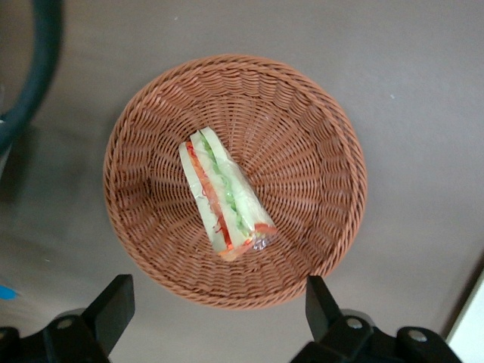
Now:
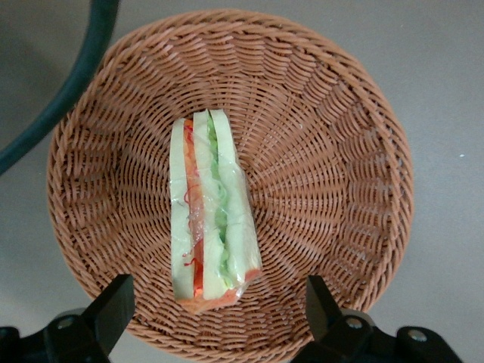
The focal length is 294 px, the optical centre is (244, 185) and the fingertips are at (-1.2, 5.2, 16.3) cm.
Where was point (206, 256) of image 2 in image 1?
[227, 222]
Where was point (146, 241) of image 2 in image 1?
[188, 238]
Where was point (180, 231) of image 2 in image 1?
[206, 213]
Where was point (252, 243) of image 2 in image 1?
[255, 207]
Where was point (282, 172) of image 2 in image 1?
[265, 154]
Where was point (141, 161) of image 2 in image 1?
[166, 181]
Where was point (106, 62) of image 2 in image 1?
[122, 123]
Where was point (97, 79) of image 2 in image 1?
[120, 136]
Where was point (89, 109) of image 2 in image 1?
[121, 158]
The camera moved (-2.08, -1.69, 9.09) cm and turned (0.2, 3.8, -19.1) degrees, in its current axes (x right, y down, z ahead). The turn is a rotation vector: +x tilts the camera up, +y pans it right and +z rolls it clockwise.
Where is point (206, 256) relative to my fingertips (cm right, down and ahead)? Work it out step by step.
Match in image 1: (227, 222)
Lens distortion: small
With the camera's turn undone = (227, 222) rotated by (-0.2, -3.8, 19.1) degrees = (196, 212)
Shift in y = 212 − 256 = -44 px
Pixels from centre = 212 − 185 = 27 px
Depth = (focal length × move down − pixels from centre × move ahead) / shift = (294 × (-1.69) − 27 × 9.09) / (-44) = (-496.86 − 245.43) / (-44) = -742.29 / (-44) = 16.9 cm
Right of the camera = (x − centre x) × depth / focal length = (206 − 244) × 16.9 / 294 = -2.2 cm
Down from the camera = (y − centre y) × depth / focal length = (256 − 185) × 16.9 / 294 = 4.1 cm
From the fingertips = (right, down, depth) − fingertips = (-2.2, 4.1, 16.9) − (-1.2, 5.2, 16.3) = (-1.0, -1.1, 0.6) cm
Would the fingertips close on that exact spot? maybe
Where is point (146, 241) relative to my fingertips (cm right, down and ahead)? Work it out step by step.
Match in image 1: (188, 238)
Lens distortion: small
With the camera's turn undone = (188, 238) rotated by (-0.2, -3.8, 19.1) degrees = (153, 215)
Shift in y = 215 − 241 = -26 px
Pixels from centre = 215 − 185 = 30 px
Depth = (focal length × move down − pixels from centre × move ahead) / shift = (294 × (-1.69) − 30 × 9.09) / (-26) = (-496.86 − 272.7) / (-26) = -769.56 / (-26) = 29.6 cm
Right of the camera = (x − centre x) × depth / focal length = (146 − 244) × 29.6 / 294 = -9.9 cm
Down from the camera = (y − centre y) × depth / focal length = (241 − 185) × 29.6 / 294 = 5.6 cm
From the fingertips = (right, down, depth) − fingertips = (-9.9, 5.6, 29.6) − (-1.2, 5.2, 16.3) = (-8.7, 0.4, 13.3) cm
Would the fingertips close on that exact spot? no
